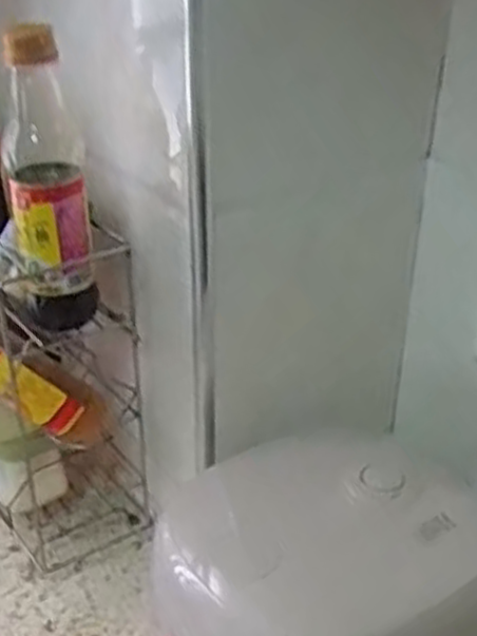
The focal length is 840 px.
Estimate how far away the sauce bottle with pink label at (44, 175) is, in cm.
66.9
